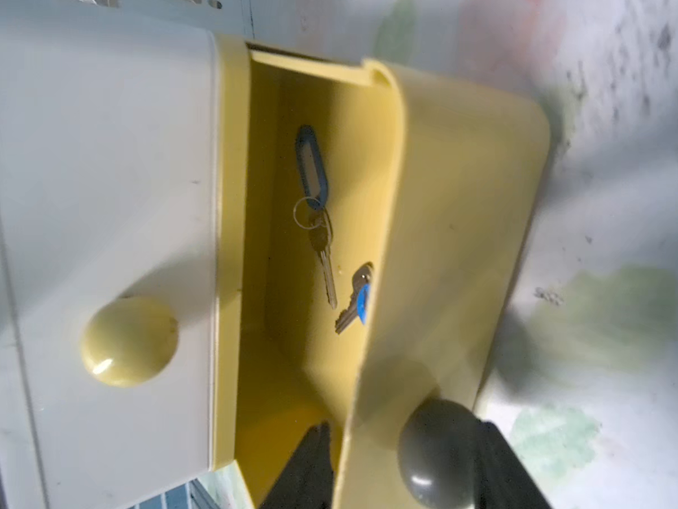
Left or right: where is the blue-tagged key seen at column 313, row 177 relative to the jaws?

left

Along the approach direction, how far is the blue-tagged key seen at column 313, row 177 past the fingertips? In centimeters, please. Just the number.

15.0

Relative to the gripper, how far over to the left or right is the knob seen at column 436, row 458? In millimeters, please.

right 12

